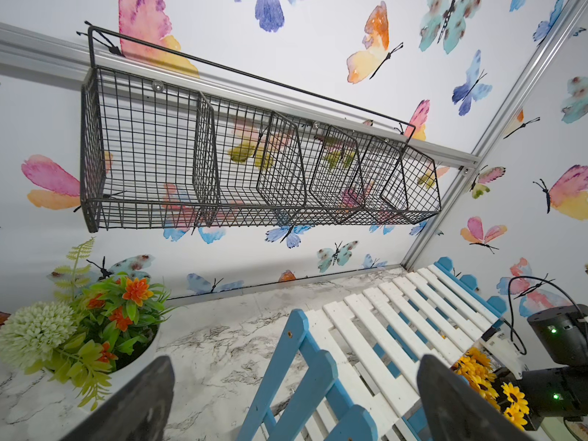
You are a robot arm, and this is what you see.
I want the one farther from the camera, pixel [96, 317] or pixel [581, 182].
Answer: That's pixel [581, 182].
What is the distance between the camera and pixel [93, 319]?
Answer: About 29.3 cm.
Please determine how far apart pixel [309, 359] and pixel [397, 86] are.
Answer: Best guess: 51.2 cm.
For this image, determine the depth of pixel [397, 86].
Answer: I'd estimate 50.9 cm.
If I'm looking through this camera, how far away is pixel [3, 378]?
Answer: 33.6 cm or so.
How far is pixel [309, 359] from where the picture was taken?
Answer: Looks like 20.6 cm.
